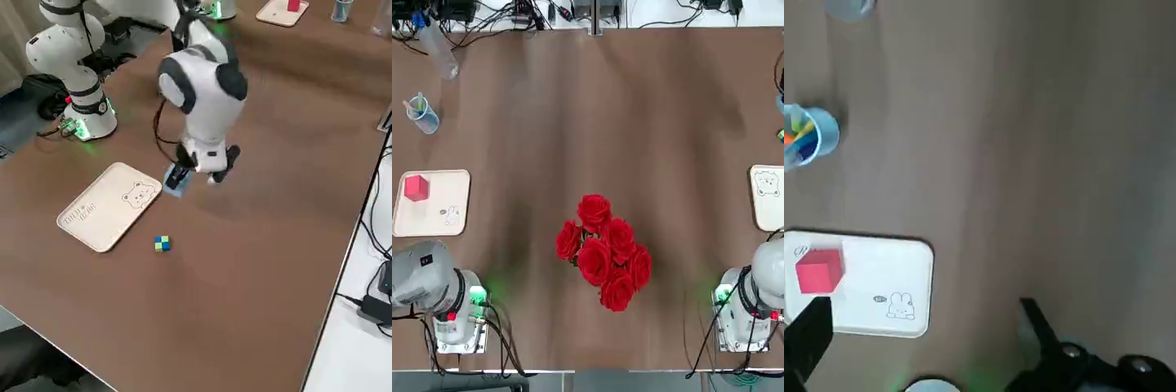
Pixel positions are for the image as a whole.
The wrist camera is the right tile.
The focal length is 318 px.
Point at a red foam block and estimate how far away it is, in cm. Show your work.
Pixel: (819, 272)
Edges: (796, 272), (842, 272)
Span in pixels = 842 - 796 = 46 px
Actual span ≈ 8.4 cm
Depth = focal length × actual span / span in pixels = 318 × 8.4 / 46 = 58.1 cm
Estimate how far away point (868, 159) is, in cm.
57.9
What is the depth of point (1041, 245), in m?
0.621
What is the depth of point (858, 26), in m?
0.522
